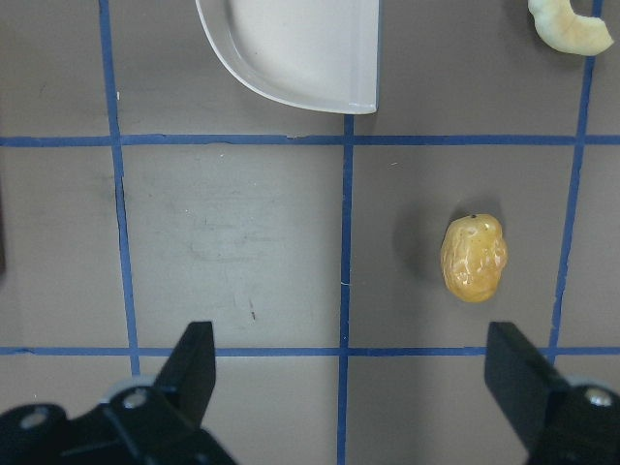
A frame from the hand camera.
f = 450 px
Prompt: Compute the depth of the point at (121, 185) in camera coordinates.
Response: 45.8 centimeters.

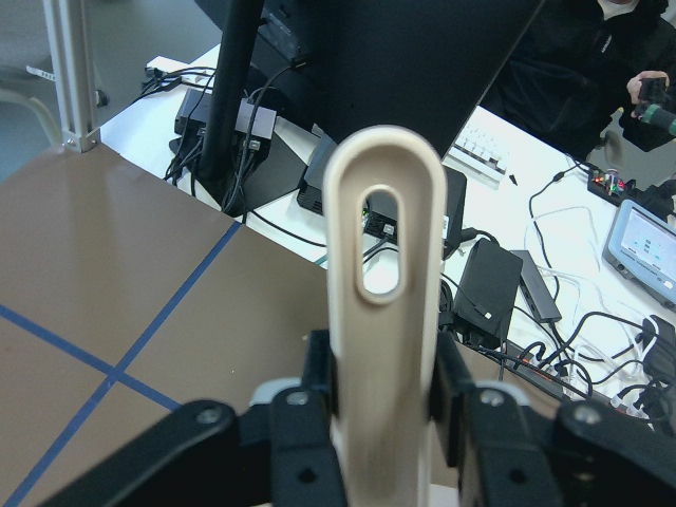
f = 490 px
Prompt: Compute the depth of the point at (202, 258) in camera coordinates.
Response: 61.8 centimeters.

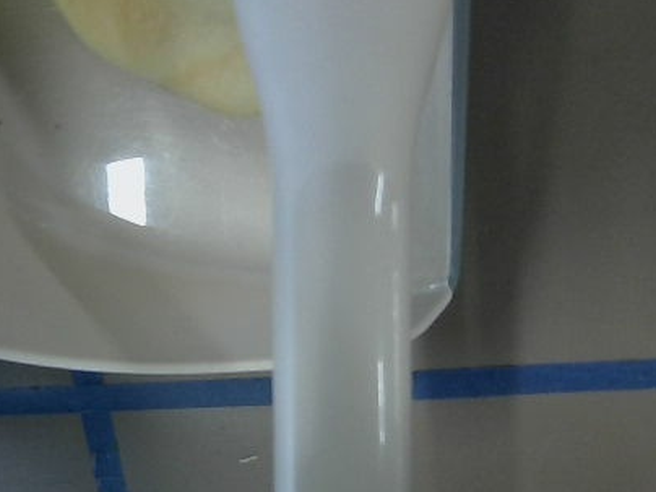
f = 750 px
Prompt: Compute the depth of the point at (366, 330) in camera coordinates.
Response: 11.5 centimeters.

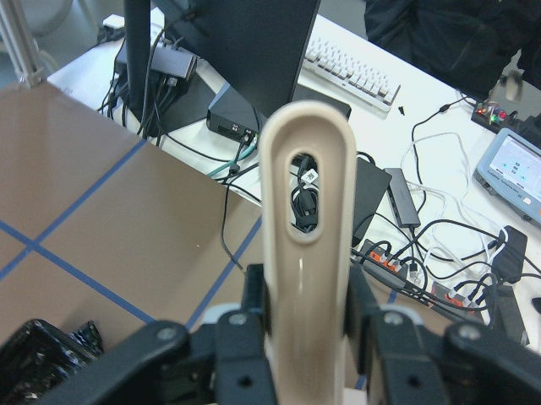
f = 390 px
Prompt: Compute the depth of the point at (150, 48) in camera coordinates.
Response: 67.9 centimeters.

